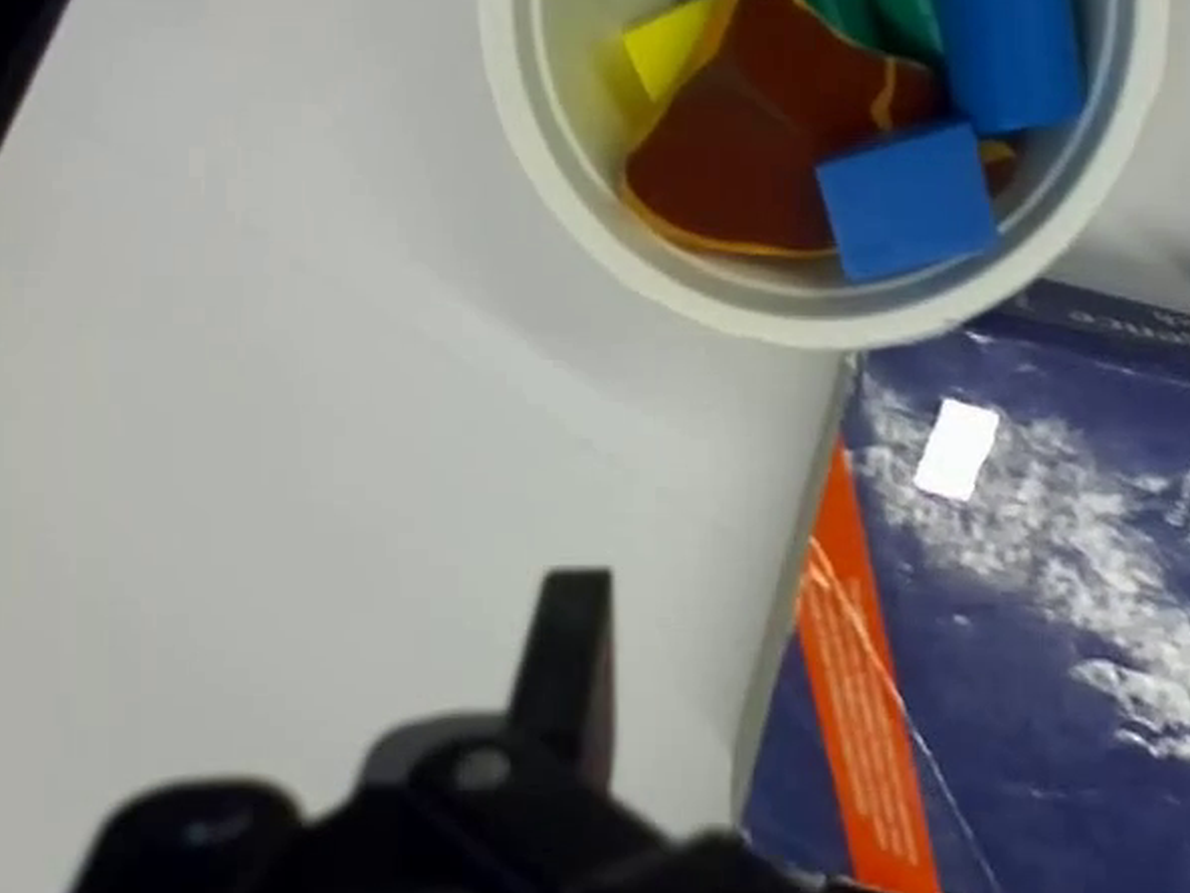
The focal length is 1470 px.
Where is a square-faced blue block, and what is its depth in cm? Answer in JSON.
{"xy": [911, 214], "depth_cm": 35.3}
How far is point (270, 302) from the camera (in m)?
0.432
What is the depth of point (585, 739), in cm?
12.7
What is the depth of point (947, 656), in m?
0.430
